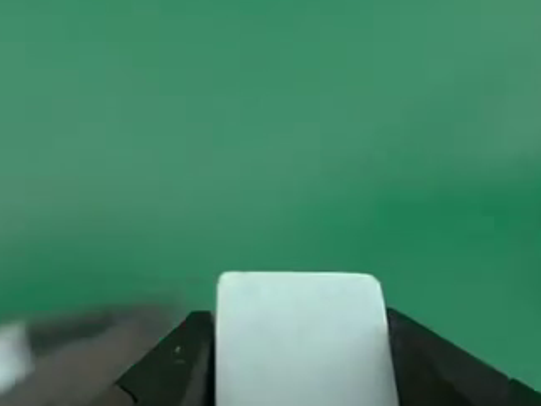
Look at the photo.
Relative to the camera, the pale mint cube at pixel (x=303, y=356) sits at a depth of 9 cm.
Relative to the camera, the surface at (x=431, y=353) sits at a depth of 8 cm.
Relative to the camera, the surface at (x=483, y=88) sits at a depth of 40 cm.
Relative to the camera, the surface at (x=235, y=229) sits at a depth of 31 cm.
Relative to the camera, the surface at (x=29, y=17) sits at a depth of 27 cm.
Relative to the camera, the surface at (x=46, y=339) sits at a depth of 26 cm.
